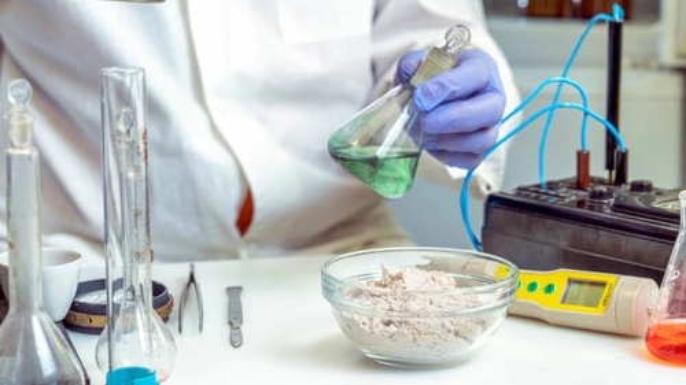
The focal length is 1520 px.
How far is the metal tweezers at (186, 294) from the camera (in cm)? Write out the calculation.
Opposite edges: (192, 263), (180, 334)
Real span across the line of sight: about 5.9 cm
Span in pixels = sqrt((192 - 180)^2 + (334 - 263)^2) = 72 px
Distance from the camera = focal length * real span / span in pixels = 1520 * 5.9 / 72 = 124.6 cm
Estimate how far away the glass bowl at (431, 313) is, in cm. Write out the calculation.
Opposite edges: (320, 284), (518, 284)
Real span across the line of sight: about 14.0 cm
Span in pixels = 518 - 320 = 198 px
Distance from the camera = focal length * real span / span in pixels = 1520 * 14.0 / 198 = 107.5 cm
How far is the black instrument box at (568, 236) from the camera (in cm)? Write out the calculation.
Opposite edges: (483, 214), (677, 234)
Real span across the line of sight: about 15.9 cm
Span in pixels = sqrt((677 - 483)^2 + (234 - 214)^2) = 195 px
Distance from the camera = focal length * real span / span in pixels = 1520 * 15.9 / 195 = 123.9 cm
